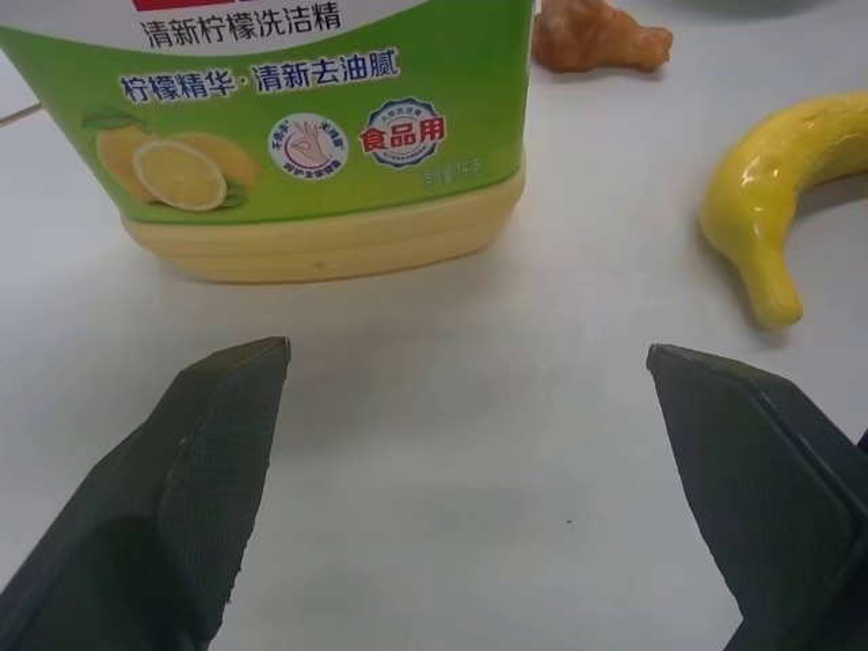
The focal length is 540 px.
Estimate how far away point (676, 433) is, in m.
0.09
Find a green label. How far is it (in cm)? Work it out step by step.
Location: (311, 109)
Opposite edges: (49, 111), (522, 111)
Size in the image = 522 − 49 = 473 px
True size ≈ 12.7 cm
Depth = focal length × true size ÷ size in the image = 540 × 12.7 ÷ 473 = 14.5 cm
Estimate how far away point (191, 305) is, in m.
0.20
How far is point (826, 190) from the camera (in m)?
0.22
